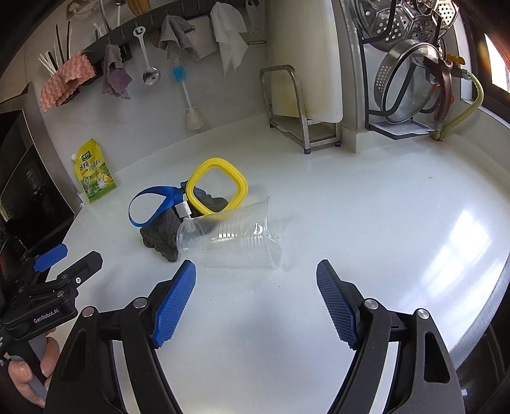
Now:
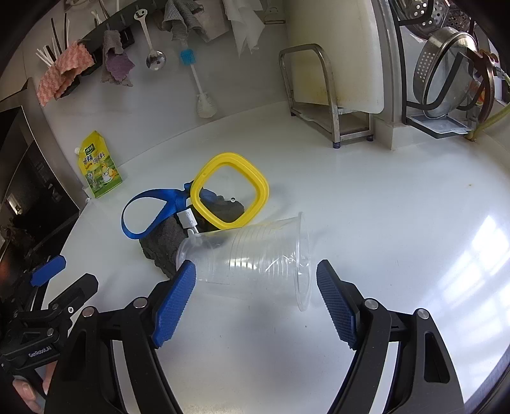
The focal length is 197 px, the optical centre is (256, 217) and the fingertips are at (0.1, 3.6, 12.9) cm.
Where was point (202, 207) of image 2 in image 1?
[195, 200]
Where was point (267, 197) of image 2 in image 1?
[246, 191]
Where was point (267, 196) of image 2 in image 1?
[246, 191]
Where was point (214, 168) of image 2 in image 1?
[205, 169]
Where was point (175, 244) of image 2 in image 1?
[173, 229]
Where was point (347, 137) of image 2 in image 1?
[316, 144]
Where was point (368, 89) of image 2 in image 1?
[330, 102]
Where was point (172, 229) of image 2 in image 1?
[171, 217]
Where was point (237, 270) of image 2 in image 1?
[224, 249]
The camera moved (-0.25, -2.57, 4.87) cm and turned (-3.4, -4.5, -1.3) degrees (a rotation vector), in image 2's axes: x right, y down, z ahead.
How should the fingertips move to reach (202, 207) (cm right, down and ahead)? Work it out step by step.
In image 1: (195, 200)
Lens distortion: small
With the camera's turn undone = (195, 200) rotated by (3.4, 4.5, 1.3) degrees = (212, 187)
Disparity in y = 187 - 207 = -20 px
Pixels from centre = 187 - 217 = -30 px
Depth = (focal length × move down - pixels from centre × move ahead) / disparity = (197 × (-2.57) - (-30) × 4.87) / (-20) = (-506.29 - (-146.1)) / (-20) = -360.19 / (-20) = 18.0 cm
Right of the camera ≈ -5.1 cm
Down from the camera ≈ -0.9 cm
From the fingertips = (right, down, depth) - fingertips = (-5.1, -0.9, 18.0) - (0.1, 3.6, 12.9) = (-5.2, -4.5, 5.1) cm
Between the fingers? no
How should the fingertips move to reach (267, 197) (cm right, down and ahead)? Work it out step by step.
In image 1: (246, 191)
Lens distortion: small
With the camera's turn undone = (246, 191) rotated by (3.4, 4.5, 1.3) degrees = (262, 179)
Disparity in y = 179 - 197 = -18 px
Pixels from centre = 179 - 217 = -38 px
Depth = (focal length × move down - pixels from centre × move ahead) / disparity = (197 × (-2.57) - (-38) × 4.87) / (-18) = (-506.29 - (-185.06)) / (-18) = -321.23 / (-18) = 17.8 cm
Right of the camera = (x - centre x) × depth / focal length = (267 - 256) × 17.8 / 197 = 1.0 cm
Down from the camera = (y - centre y) × depth / focal length = (197 - 217) × 17.8 / 197 = -1.8 cm
From the fingertips = (right, down, depth) - fingertips = (1.0, -1.8, 17.8) - (0.1, 3.6, 12.9) = (0.9, -5.4, 4.9) cm
Between the fingers? no
